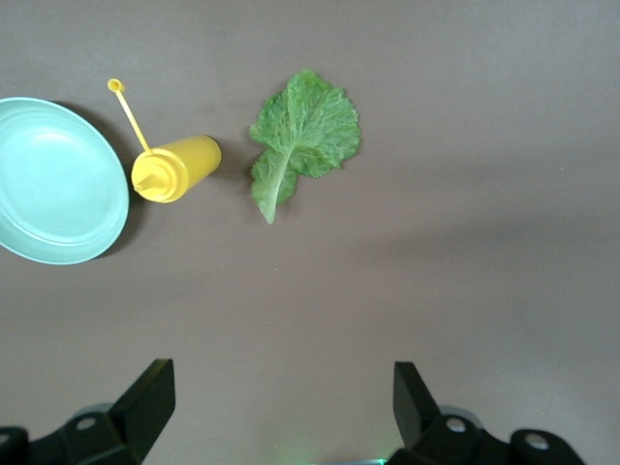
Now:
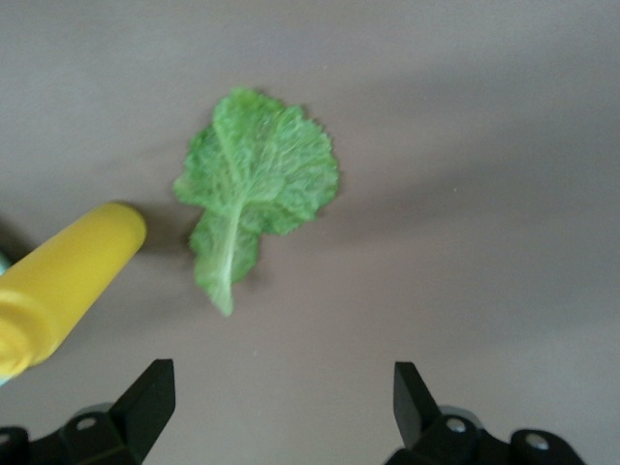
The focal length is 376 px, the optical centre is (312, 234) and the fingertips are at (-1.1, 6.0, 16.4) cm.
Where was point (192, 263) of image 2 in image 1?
[249, 186]
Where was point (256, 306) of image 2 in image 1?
[285, 228]
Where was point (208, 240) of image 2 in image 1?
[266, 169]
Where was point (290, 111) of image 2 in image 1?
[335, 91]
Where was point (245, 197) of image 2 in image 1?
[297, 142]
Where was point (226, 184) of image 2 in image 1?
[284, 133]
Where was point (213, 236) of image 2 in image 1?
[270, 167]
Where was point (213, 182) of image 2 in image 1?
[275, 131]
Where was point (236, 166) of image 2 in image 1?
[295, 119]
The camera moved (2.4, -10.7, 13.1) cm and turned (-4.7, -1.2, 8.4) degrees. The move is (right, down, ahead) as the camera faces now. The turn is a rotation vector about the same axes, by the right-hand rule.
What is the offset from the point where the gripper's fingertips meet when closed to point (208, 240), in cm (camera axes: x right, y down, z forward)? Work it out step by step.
In image 1: (266, 169)
Lens distortion: small
Without the rotation = (266, 169) rotated by (4.7, 1.2, -8.4) degrees = (262, 144)
Parallax in y = 144 − 240 = -96 px
Pixels from centre = 144 − 234 = -90 px
Depth = (focal length × move down − pixels from centre × move ahead) ÷ parallax = (376 × (-10.7) − (-90) × 13.1) ÷ (-96) = (-4023.2 − (-1179)) ÷ (-96) = -2844.2 ÷ (-96) = 29.6 cm
Right of the camera = (x − centre x) × depth ÷ focal length = (208 − 312) × 29.6 ÷ 376 = -8.2 cm
Down from the camera = (y − centre y) × depth ÷ focal length = (240 − 234) × 29.6 ÷ 376 = 0.5 cm
Offset = (right, down, depth) − fingertips = (-8.2, 0.5, 29.6) − (-1.1, 6.0, 16.4) = (-7.1, -5.5, 13.2) cm
Would closing now pinch that exact spot? no
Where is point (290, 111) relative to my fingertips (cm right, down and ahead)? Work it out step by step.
In image 1: (335, 91)
Lens distortion: small
Without the rotation = (335, 91) rotated by (4.7, 1.2, -8.4) degrees = (320, 52)
Parallax in y = 52 − 111 = -59 px
Pixels from centre = 52 − 234 = -182 px
Depth = (focal length × move down − pixels from centre × move ahead) ÷ parallax = (376 × (-10.7) − (-182) × 13.1) ÷ (-59) = (-4023.2 − (-2384.2)) ÷ (-59) = -1639 ÷ (-59) = 27.8 cm
Right of the camera = (x − centre x) × depth ÷ focal length = (290 − 312) × 27.8 ÷ 376 = -1.6 cm
Down from the camera = (y − centre y) × depth ÷ focal length = (111 − 234) × 27.8 ÷ 376 = -9.1 cm
Offset = (right, down, depth) − fingertips = (-1.6, -9.1, 27.8) − (-1.1, 6.0, 16.4) = (-0.5, -15.1, 11.4) cm
Would closing now pinch that exact spot? no
